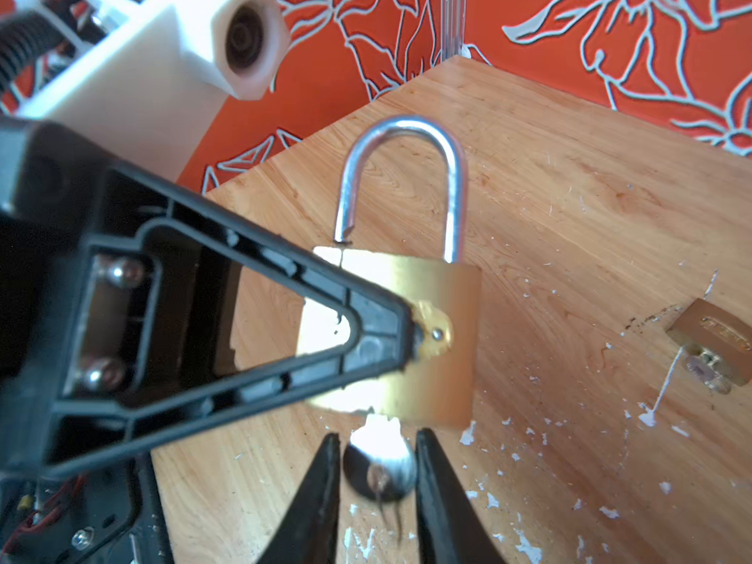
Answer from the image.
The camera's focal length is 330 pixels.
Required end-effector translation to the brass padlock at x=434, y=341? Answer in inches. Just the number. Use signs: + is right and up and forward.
(+0.6, +1.2, +0.2)
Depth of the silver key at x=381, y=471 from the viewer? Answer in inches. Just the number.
3.4
